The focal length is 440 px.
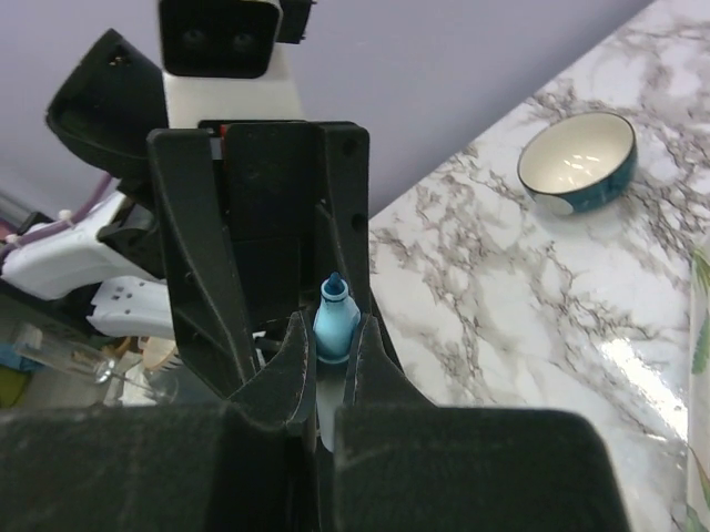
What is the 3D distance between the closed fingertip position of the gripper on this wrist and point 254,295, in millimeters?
68

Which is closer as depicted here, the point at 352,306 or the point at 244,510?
the point at 244,510

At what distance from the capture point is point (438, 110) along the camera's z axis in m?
0.66

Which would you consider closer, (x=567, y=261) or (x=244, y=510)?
(x=244, y=510)

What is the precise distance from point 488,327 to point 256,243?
0.35m

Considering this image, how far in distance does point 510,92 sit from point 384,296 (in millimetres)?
372

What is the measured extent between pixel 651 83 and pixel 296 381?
61.6 cm

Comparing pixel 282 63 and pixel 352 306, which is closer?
pixel 352 306

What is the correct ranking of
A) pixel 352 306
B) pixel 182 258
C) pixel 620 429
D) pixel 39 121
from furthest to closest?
pixel 39 121 → pixel 620 429 → pixel 182 258 → pixel 352 306

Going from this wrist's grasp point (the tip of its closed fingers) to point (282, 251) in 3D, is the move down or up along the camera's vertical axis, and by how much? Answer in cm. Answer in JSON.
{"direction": "up", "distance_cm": 2.8}

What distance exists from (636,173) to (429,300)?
0.874 ft

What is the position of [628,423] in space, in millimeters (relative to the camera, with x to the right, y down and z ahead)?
(219, 126, 348)

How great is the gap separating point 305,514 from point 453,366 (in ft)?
1.38

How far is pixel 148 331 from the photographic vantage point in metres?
0.47

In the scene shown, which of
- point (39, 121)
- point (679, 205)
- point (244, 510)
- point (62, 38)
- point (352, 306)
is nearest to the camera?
point (244, 510)

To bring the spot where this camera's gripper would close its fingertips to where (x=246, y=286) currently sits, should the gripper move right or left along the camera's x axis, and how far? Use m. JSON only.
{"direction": "left", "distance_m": 0.045}

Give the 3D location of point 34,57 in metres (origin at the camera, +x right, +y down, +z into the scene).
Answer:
(-0.369, -0.241, 0.491)

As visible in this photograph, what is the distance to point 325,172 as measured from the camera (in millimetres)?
181

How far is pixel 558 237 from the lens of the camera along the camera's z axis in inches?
18.92

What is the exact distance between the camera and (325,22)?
0.54 m

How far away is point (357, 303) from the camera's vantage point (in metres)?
0.17

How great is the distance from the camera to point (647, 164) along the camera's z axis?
463 millimetres

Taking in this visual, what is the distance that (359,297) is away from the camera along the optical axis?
0.17 meters

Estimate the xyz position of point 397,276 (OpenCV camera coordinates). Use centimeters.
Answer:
(5.4, 1.1, 59.9)

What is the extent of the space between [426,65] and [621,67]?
25.3cm

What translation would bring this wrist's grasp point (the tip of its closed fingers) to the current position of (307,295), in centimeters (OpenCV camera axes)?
(-1.8, -0.6, 6.4)

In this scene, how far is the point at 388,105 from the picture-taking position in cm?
63.4
